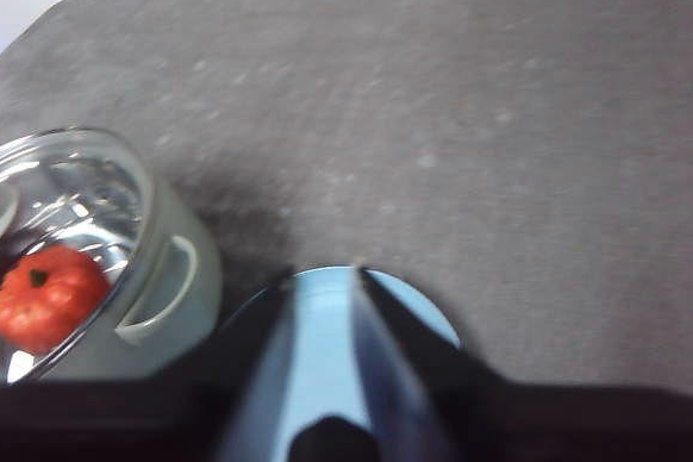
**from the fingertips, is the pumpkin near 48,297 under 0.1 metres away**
no

